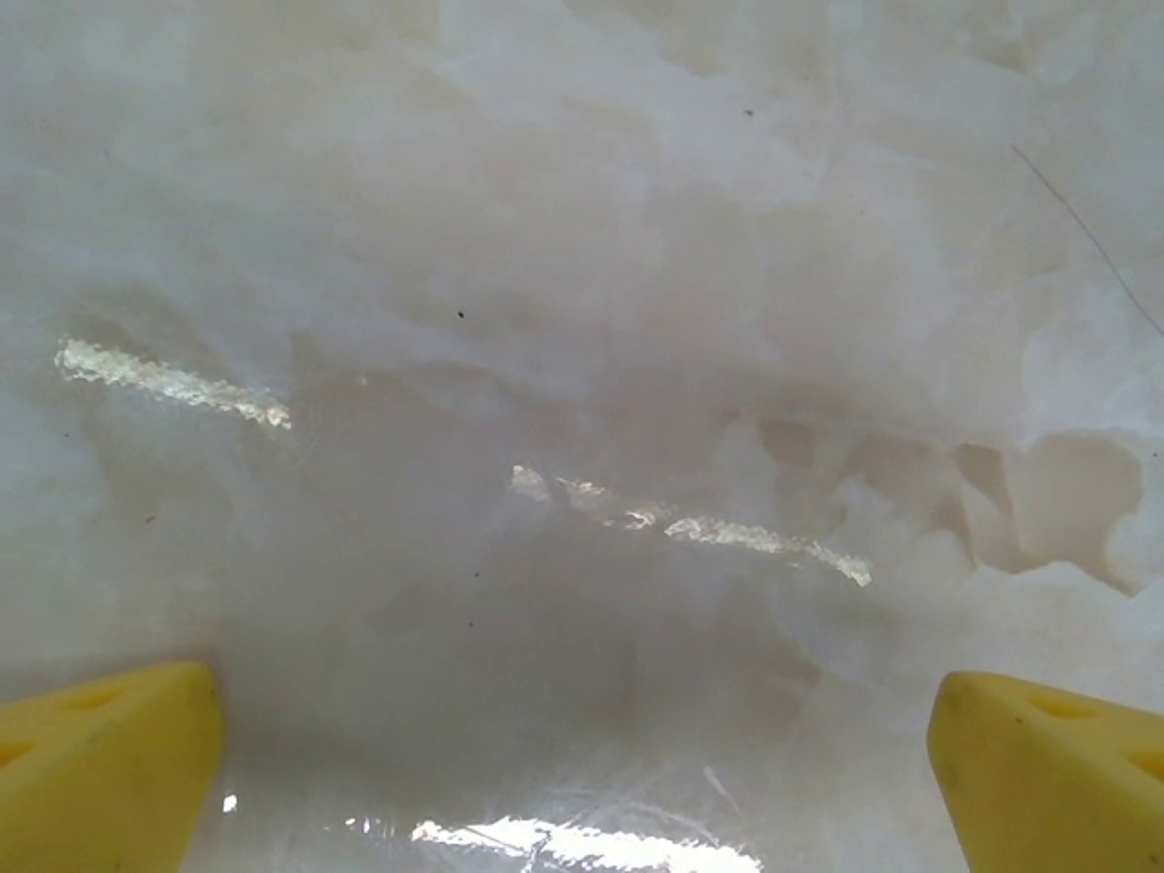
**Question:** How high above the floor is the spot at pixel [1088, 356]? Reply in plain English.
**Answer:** The spot at pixel [1088, 356] is 0.0 centimetres above the floor.

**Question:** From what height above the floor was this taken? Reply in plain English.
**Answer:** The camera is 10.4 centimetres above the floor.

